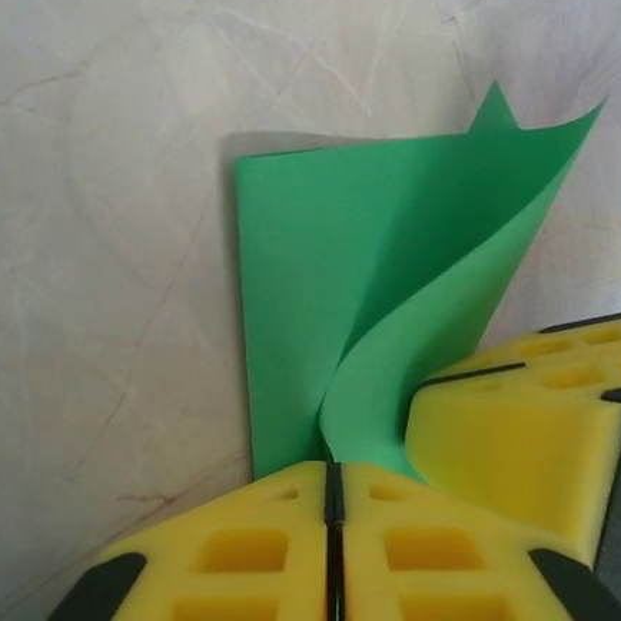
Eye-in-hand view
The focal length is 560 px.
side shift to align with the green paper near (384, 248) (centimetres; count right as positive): 0.8
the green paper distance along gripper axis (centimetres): 1.9
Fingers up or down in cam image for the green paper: up
